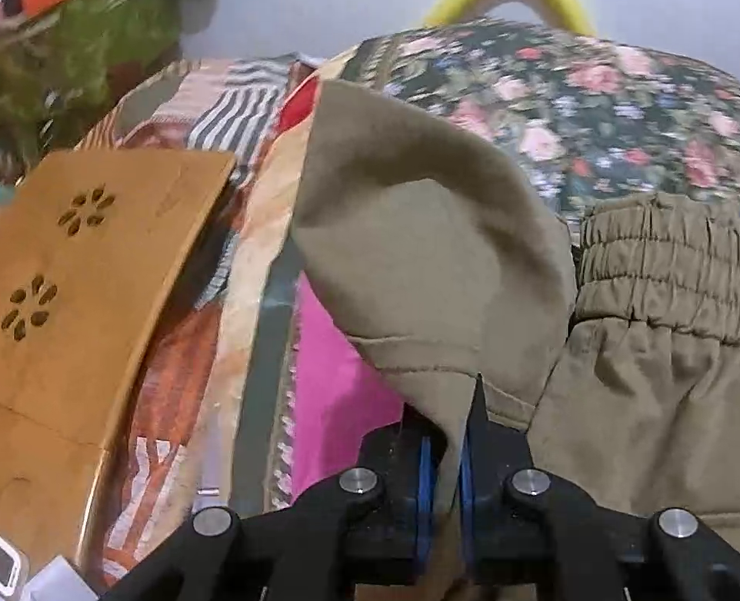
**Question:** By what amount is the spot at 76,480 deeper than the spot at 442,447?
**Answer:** 20.8 centimetres

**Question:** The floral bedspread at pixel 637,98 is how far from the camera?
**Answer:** 42.6 centimetres

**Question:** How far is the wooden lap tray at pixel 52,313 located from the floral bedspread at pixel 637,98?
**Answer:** 65.1 centimetres

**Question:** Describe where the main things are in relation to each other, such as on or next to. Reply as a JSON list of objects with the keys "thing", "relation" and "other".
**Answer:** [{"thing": "khaki garment", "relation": "on", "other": "patterned fabric"}, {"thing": "wooden board", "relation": "to the left of", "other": "khaki garment"}, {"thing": "pink fabric", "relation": "next to", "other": "khaki garment"}]

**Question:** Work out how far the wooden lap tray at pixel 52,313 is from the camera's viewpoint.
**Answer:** 38.6 centimetres

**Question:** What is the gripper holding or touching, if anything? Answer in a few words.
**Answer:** Part of a khaki garment

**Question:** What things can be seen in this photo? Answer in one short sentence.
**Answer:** There is a khaki garment with a gathered elastic part, a wooden board with flower-shaped cutouts, patterned and floral fabric, some bright pink fabric, and a black gripper.

